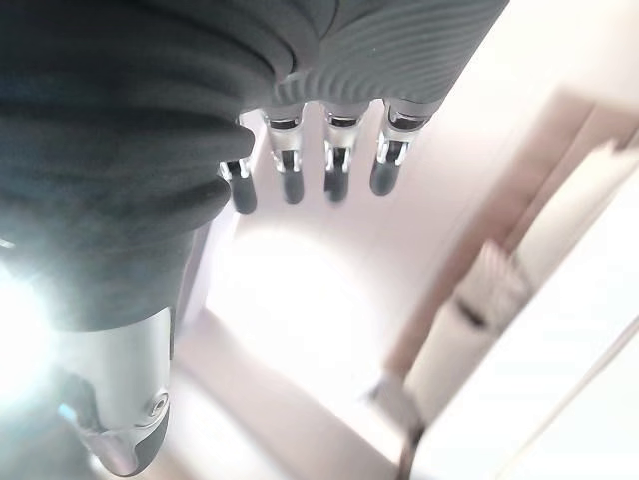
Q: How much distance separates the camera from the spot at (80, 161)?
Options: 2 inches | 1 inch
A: 2 inches
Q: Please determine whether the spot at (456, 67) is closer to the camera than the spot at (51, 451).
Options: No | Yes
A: Yes
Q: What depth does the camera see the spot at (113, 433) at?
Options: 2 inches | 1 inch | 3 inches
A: 3 inches
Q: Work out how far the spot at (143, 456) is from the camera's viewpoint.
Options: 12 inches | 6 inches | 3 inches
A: 3 inches
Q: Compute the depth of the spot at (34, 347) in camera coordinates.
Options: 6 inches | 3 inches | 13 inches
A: 3 inches
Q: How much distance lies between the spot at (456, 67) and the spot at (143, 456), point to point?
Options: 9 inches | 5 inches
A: 5 inches
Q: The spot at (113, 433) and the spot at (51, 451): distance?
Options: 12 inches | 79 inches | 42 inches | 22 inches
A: 12 inches
